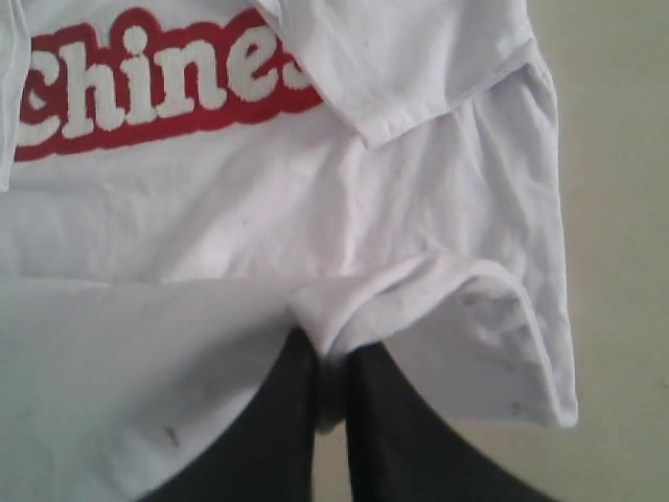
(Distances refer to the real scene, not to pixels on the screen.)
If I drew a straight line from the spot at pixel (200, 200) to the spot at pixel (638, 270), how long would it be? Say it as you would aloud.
twenty-four centimetres
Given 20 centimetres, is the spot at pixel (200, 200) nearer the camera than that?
no
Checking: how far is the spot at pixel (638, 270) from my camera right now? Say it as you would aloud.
twenty-four centimetres
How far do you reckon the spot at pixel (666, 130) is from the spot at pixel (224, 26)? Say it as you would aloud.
twenty-five centimetres
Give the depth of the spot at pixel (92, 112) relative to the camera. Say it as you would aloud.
thirty-four centimetres
